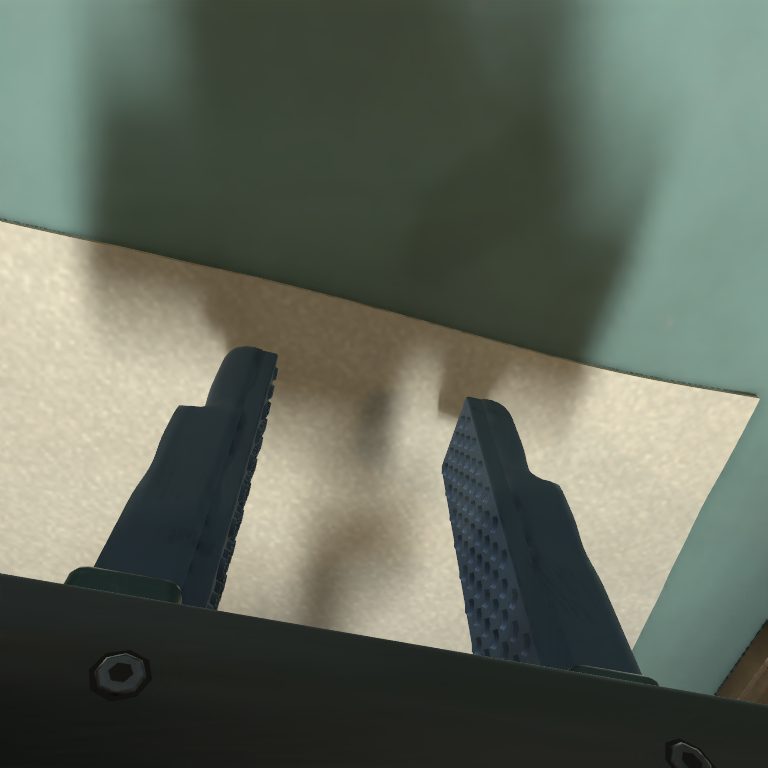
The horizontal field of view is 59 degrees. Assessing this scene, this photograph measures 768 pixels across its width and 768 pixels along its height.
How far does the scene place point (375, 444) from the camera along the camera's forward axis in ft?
0.578

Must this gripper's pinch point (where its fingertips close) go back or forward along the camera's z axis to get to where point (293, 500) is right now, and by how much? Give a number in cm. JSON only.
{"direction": "forward", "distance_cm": 3.1}

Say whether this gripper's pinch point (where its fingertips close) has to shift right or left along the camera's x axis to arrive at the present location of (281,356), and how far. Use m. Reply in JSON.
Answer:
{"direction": "left", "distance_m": 0.020}

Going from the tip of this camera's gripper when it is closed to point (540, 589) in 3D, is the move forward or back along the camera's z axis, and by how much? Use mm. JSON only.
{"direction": "back", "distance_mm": 54}

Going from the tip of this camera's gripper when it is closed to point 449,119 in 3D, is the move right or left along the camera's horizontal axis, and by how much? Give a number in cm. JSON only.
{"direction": "right", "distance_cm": 1.8}

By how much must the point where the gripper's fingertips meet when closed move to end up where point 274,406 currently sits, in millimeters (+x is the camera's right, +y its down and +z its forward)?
(-23, -1, 18)

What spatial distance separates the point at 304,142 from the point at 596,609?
10.6cm

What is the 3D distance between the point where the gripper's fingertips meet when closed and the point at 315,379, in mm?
21

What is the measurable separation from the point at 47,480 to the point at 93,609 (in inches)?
5.29

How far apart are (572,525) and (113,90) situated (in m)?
0.122

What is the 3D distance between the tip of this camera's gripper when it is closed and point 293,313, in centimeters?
2.9

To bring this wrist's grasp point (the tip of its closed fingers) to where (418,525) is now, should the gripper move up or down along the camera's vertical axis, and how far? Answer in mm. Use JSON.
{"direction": "down", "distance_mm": 33}

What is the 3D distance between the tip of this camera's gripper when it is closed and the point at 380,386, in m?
0.017

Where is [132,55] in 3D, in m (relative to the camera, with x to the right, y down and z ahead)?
(-0.050, -0.065, 0.135)

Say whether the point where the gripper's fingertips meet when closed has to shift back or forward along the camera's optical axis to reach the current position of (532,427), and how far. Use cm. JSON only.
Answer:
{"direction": "forward", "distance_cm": 2.2}

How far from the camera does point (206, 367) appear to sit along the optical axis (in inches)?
6.50

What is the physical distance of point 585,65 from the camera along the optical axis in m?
0.138

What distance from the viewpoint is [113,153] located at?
0.144 meters

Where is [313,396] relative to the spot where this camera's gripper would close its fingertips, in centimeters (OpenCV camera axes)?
(-1.3, -0.3, 1.7)

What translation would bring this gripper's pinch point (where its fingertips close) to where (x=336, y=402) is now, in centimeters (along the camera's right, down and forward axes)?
(-0.7, -0.2, 1.8)
